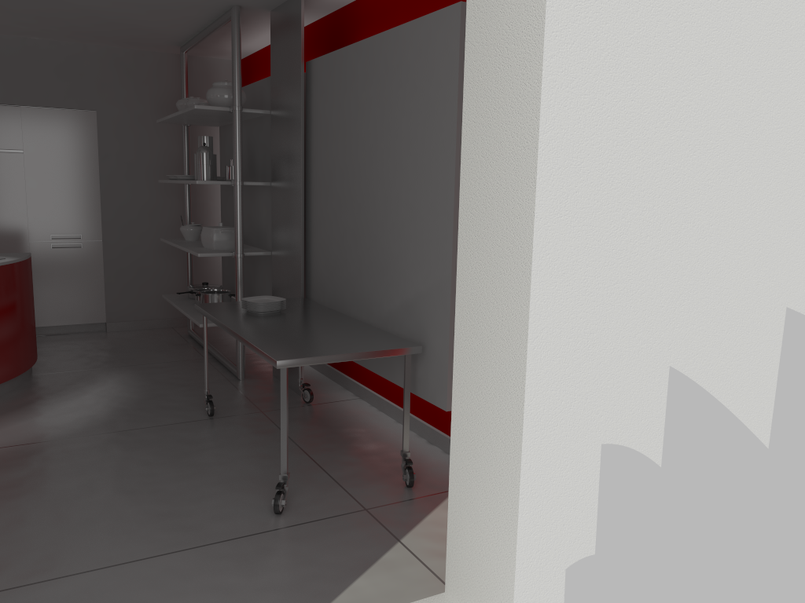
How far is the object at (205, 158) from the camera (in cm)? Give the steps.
Edges: (205, 135), (204, 180)
Actual span ≈ 34.2 cm
Span in the image = √((205 − 204)² + (180 − 135)²) = 45 px
Focal length ≈ 700 px
Distance = focal length × actual span / span in the image = 700 × 34.2 / 45 = 532.0 cm
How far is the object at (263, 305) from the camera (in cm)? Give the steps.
Edges: (242, 304), (285, 305)
Actual span ≈ 25.5 cm
Span in the image = √((285 − 242)² + (305 − 304)²) = 43 px
Distance = focal length × actual span / span in the image = 700 × 25.5 / 43 = 415.1 cm
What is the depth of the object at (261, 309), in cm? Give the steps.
Edges: (243, 309), (285, 308)
Actual span ≈ 24.8 cm
Span in the image = √((285 − 243)² + (309 − 308)²) = 42 px
Distance = focal length × actual span / span in the image = 700 × 24.8 / 42 = 413.3 cm
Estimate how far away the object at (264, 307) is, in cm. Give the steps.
Edges: (242, 306), (285, 306)
Actual span ≈ 25.3 cm
Span in the image = 285 − 242 = 43 px
Distance = focal length × actual span / span in the image = 700 × 25.3 / 43 = 411.9 cm
